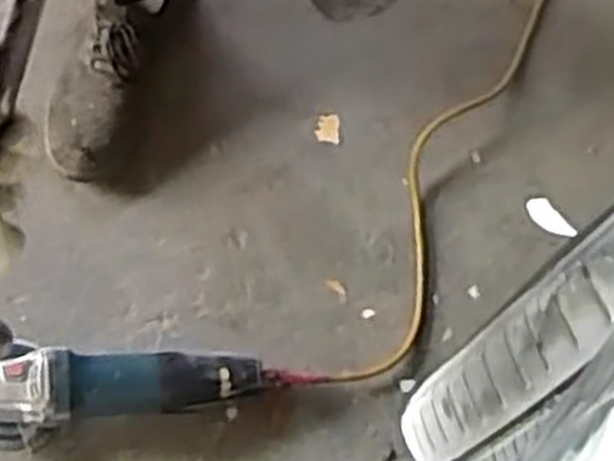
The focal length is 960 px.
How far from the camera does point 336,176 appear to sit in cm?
100.0

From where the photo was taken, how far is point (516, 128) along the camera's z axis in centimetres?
103.1

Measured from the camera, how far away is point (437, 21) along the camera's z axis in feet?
3.491

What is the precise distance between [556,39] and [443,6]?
12.8 cm

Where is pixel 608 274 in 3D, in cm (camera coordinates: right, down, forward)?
(15.3, 2.2, 49.9)

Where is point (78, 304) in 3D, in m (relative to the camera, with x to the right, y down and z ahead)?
(-0.229, 0.074, 0.948)

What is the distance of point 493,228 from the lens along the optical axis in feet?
3.261

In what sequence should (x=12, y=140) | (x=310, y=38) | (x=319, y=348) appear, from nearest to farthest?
(x=12, y=140), (x=319, y=348), (x=310, y=38)

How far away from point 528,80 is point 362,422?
1.341ft

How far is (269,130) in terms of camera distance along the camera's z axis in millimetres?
1014

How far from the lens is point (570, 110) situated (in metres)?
1.041

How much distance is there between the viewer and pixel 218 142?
100.2 cm

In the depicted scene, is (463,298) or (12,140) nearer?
(12,140)

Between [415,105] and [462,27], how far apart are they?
111mm

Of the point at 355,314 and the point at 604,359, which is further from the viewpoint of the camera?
the point at 355,314

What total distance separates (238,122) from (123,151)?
12.9 cm

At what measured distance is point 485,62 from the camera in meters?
1.049

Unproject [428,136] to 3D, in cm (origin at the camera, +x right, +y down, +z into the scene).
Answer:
(12.7, -9.9, 102.0)

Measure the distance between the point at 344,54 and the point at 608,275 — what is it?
598 mm

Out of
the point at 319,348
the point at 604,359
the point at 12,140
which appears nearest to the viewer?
the point at 604,359

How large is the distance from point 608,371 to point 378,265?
0.588 meters

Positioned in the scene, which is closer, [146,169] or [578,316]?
[578,316]

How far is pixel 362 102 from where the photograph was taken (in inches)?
40.43
